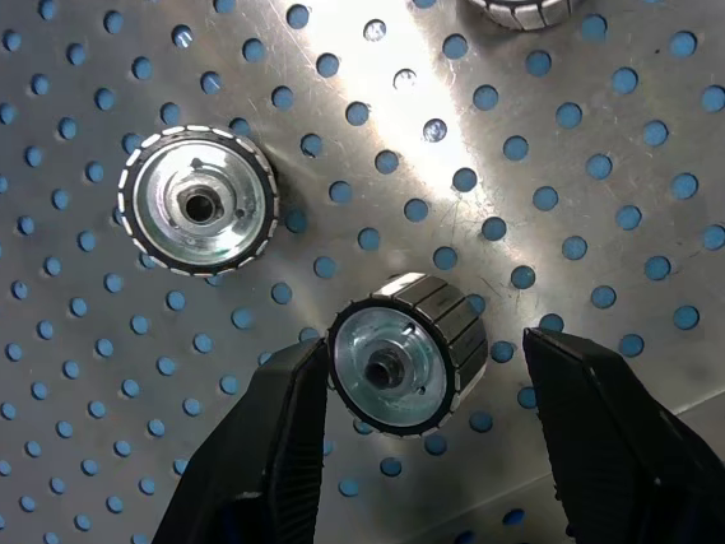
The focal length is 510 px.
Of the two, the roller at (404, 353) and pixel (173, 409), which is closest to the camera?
the roller at (404, 353)
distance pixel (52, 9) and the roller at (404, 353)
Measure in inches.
around 5.8 inches
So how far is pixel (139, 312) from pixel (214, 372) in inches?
around 1.2 inches
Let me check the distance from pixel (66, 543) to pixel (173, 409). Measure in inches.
around 2.7 inches
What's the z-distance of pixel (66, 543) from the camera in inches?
around 7.0 inches
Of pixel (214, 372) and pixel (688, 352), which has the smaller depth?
pixel (688, 352)
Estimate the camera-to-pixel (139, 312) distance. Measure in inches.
around 6.3 inches
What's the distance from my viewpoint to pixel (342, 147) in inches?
around 5.6 inches
